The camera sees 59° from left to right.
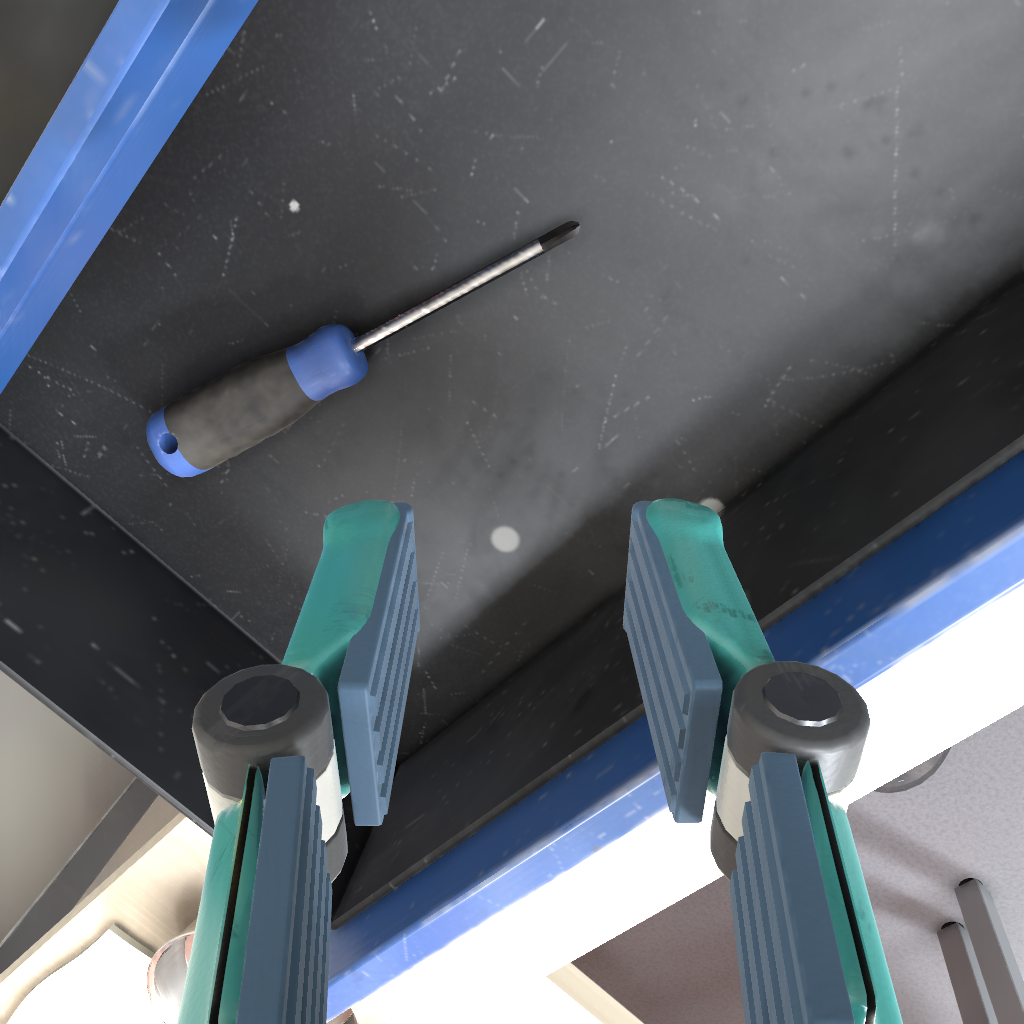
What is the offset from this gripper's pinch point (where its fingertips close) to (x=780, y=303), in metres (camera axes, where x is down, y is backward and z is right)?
(-0.095, -0.205, 0.100)

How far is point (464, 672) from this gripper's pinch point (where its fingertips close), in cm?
31.2

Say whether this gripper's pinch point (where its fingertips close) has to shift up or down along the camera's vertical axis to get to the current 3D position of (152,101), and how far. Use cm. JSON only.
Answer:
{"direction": "up", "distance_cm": 10.7}

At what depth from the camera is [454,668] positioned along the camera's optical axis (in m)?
0.440

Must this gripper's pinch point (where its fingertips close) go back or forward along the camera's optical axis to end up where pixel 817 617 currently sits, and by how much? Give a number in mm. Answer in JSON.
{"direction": "forward", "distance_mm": 133}

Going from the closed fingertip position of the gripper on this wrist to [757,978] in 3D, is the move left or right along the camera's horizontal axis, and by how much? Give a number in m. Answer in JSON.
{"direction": "right", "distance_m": 0.022}

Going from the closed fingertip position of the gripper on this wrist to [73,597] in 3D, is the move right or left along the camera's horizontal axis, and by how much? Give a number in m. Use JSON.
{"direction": "left", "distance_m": 0.195}

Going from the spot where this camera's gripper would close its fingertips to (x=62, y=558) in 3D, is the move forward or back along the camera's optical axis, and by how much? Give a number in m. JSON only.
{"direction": "forward", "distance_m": 0.269}

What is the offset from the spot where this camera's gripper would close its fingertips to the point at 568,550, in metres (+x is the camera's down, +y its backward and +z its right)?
(0.001, -0.266, 0.023)

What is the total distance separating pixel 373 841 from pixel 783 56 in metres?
0.363

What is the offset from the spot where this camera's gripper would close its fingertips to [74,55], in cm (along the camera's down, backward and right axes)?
(-11.3, -5.5, -9.5)

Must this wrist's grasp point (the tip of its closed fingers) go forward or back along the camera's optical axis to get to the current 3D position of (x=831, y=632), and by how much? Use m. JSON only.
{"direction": "forward", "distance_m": 0.122}

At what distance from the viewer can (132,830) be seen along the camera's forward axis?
51.30 inches

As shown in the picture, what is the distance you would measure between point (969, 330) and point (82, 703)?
1.215ft

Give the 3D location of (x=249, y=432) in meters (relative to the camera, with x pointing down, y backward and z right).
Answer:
(-0.033, -0.372, -0.109)

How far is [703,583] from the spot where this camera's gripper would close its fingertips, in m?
0.029

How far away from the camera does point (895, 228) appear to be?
0.323m

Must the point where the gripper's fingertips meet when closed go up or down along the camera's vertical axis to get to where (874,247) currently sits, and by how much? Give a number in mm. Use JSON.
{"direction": "up", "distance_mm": 112}

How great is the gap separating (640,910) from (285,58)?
0.333 metres

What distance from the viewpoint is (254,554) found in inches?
17.04
